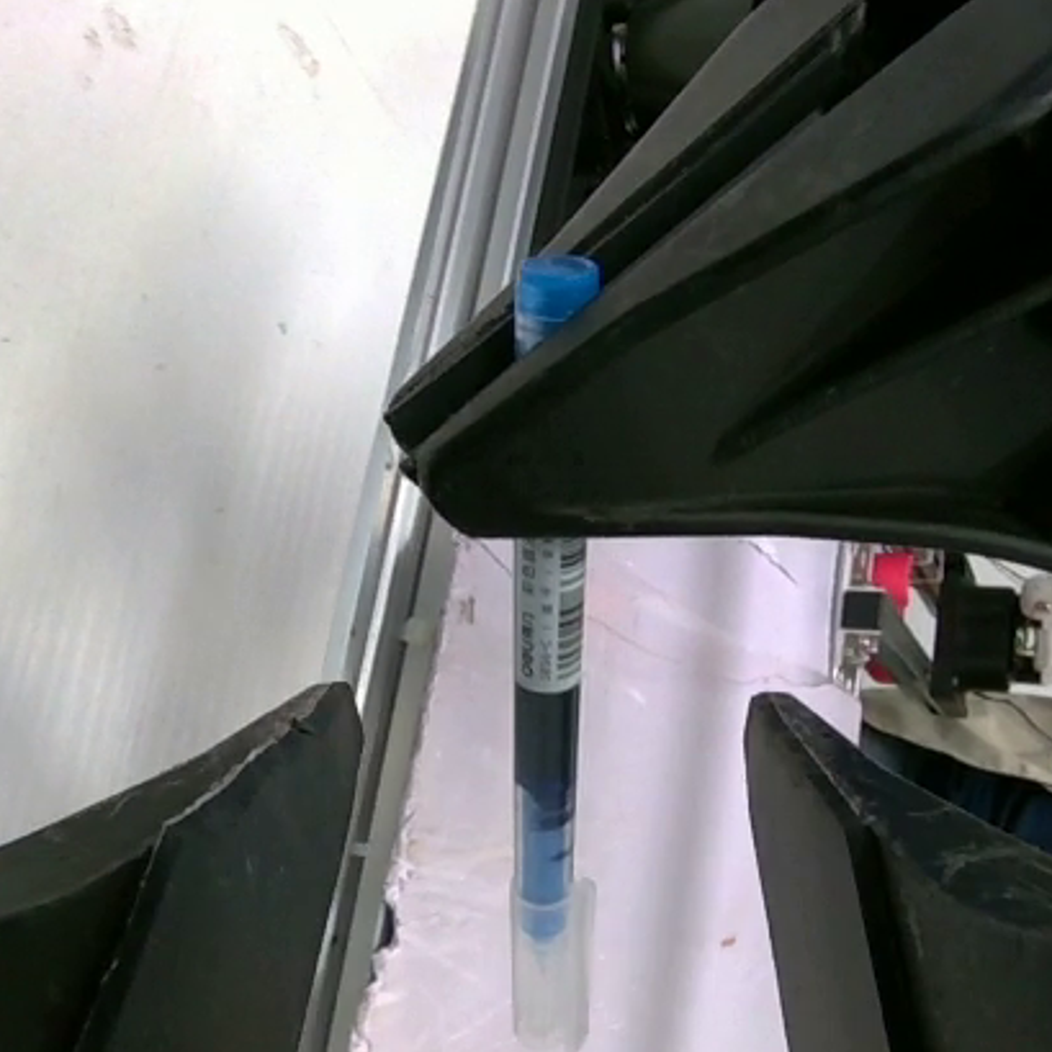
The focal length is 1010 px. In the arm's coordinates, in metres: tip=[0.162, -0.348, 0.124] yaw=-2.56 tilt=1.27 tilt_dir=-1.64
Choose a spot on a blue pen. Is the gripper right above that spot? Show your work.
Blue pen: at (562, 281)
Spot straight below the gripper: (548, 712)
Error right in the picture ≈ -0.032 m
Error up in the picture ≈ 0.052 m
Picture right, in the arm's axes = (cos(yaw), sin(yaw)) = (cos(-2.56), sin(-2.56)) = (-0.836, -0.549)
Picture up, in the arm's axes = (-sin(yaw), cos(yaw)) = (0.549, -0.836)
Move = error right · picture right + error up · picture up = -0.032 · (-0.836, -0.549) + 0.052 · (0.549, -0.836) = (0.055, -0.026) m
Target = tip + move = (0.162, -0.348) + (0.055, -0.026) = (0.217, -0.374) m
Distance to move = √(0.055² + (-0.026)²) = 0.061 m
Lined up (within 0.02 m)? 0.061 ≥ 0.02, so no
